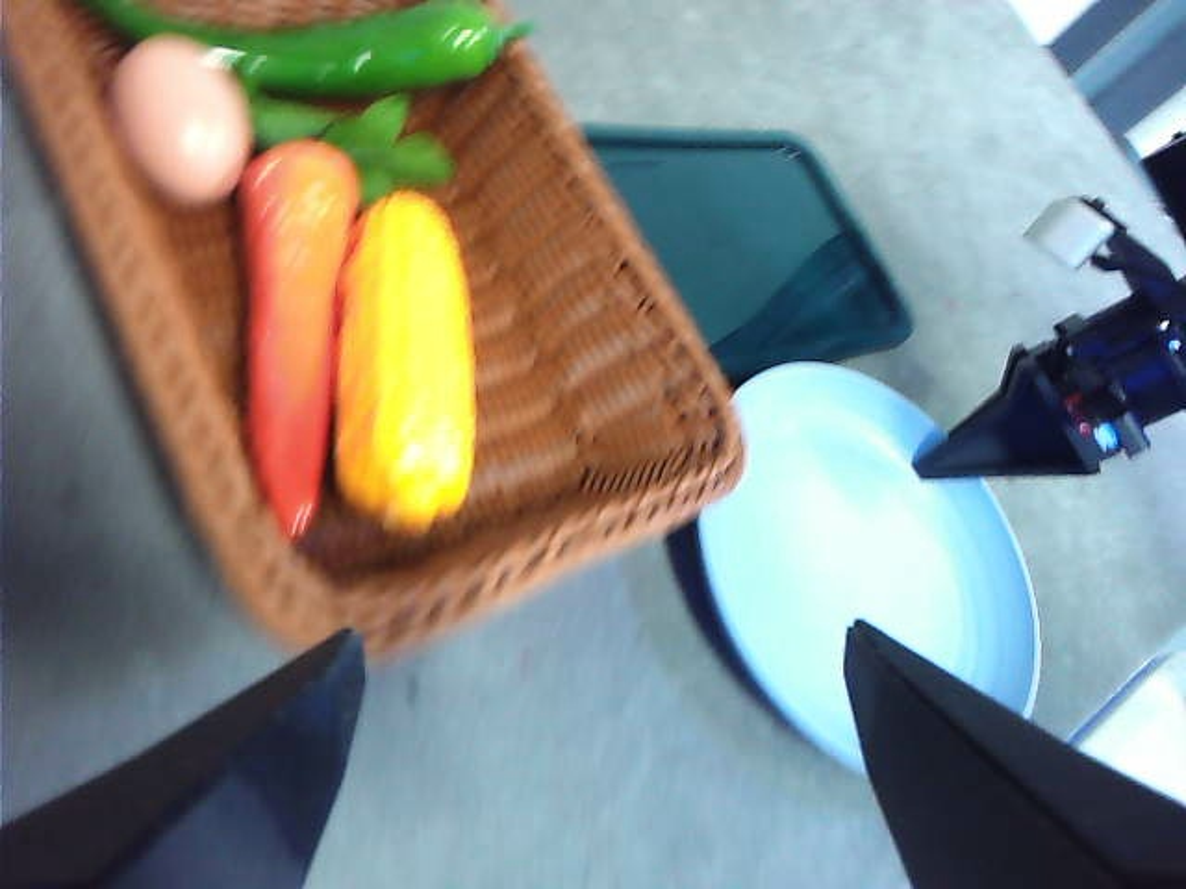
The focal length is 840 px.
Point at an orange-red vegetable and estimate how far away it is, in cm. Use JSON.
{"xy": [293, 304], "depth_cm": 28.9}
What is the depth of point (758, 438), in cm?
42.2
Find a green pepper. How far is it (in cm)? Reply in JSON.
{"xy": [351, 47], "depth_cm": 35.1}
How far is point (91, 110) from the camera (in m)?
0.26
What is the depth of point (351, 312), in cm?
29.5
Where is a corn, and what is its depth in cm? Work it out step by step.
Position in the image: (404, 362)
Edges: (338, 363), (475, 363)
Apparent span = 475 − 338 = 137 px
Real span ≈ 4.6 cm
Distance = focal length × real span / apparent span = 840 × 4.6 / 137 = 28.2 cm
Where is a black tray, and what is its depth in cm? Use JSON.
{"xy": [742, 232], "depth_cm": 50.5}
